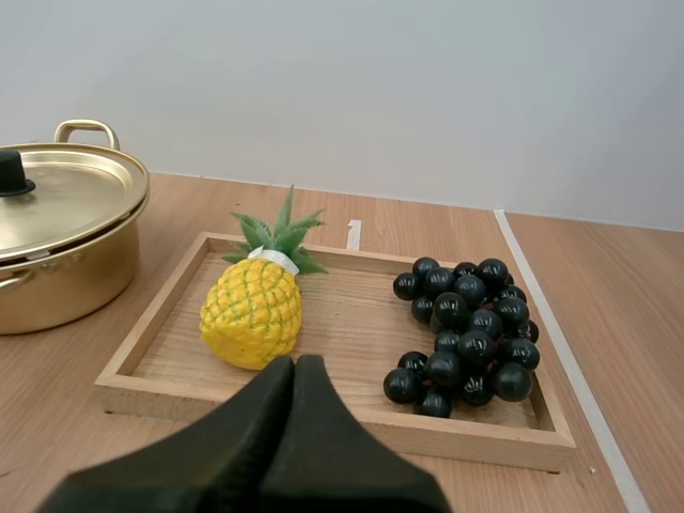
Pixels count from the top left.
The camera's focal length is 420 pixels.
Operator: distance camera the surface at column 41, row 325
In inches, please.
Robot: Its depth is about 10.7 in.
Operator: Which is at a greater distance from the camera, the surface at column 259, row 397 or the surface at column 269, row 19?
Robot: The surface at column 269, row 19, it's more distant.
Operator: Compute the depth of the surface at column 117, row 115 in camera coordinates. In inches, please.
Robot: Roughly 18.0 in.
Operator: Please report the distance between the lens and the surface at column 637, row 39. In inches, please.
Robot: Maybe 14.7 in.
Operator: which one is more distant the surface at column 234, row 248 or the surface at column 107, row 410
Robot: Probably the surface at column 234, row 248.
